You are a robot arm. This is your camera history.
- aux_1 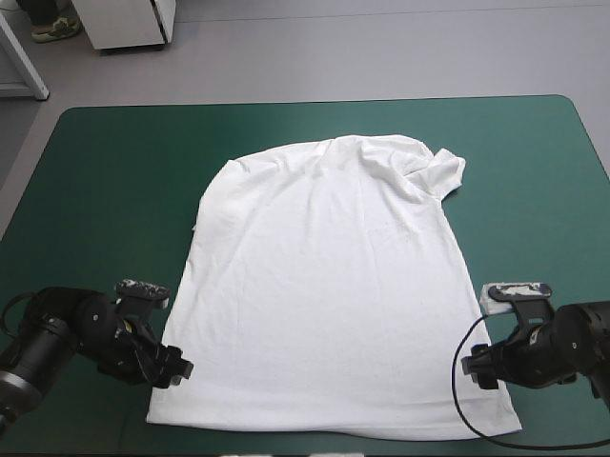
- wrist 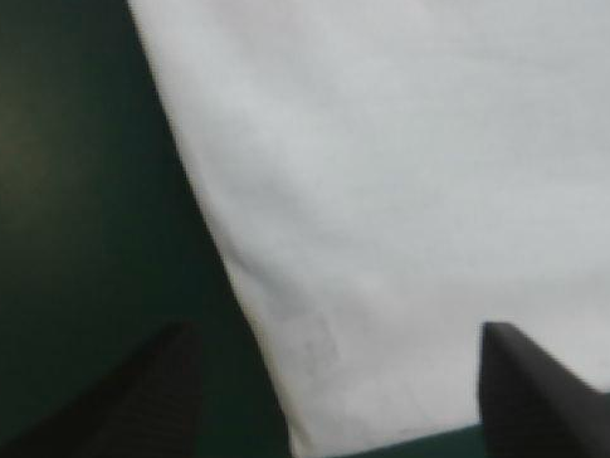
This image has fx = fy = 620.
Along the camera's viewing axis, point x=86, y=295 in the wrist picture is 16.6 centimeters out.
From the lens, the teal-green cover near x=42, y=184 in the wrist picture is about 15.5 centimeters away.
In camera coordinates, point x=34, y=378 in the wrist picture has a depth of 17.2 centimeters.
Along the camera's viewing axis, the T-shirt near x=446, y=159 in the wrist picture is 16.4 centimeters out.
